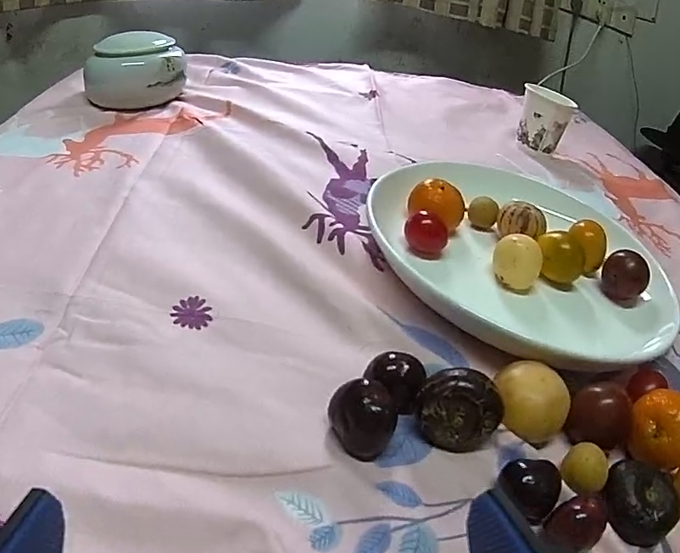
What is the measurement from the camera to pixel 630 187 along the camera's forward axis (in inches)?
23.15

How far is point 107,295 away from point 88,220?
10.0 centimetres

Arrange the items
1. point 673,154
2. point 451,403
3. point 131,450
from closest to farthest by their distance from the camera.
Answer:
point 131,450
point 451,403
point 673,154

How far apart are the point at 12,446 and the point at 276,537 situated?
130 mm

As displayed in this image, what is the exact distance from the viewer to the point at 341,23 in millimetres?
1194

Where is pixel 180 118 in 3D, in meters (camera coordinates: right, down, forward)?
(-0.175, -0.184, 0.554)

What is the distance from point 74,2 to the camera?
1047mm

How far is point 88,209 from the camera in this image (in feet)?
1.243

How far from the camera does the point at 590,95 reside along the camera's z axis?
1.304 m

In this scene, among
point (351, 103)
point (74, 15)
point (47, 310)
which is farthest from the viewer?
point (74, 15)

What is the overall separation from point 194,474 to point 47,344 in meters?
0.122

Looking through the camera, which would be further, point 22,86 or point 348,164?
point 22,86

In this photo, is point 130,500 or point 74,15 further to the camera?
point 74,15

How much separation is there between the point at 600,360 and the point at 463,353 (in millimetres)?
83

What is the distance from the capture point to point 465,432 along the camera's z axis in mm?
237

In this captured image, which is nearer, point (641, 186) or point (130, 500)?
point (130, 500)

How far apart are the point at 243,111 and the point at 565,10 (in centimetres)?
108.0

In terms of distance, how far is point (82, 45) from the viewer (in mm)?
1129

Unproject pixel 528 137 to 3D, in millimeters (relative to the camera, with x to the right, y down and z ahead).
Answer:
(244, -181, 624)

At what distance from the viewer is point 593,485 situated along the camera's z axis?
0.219 metres

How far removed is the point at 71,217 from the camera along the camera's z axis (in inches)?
14.38

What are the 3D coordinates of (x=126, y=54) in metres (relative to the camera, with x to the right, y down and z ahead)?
(-0.249, -0.282, 0.564)

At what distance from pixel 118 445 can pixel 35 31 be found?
51.88 inches
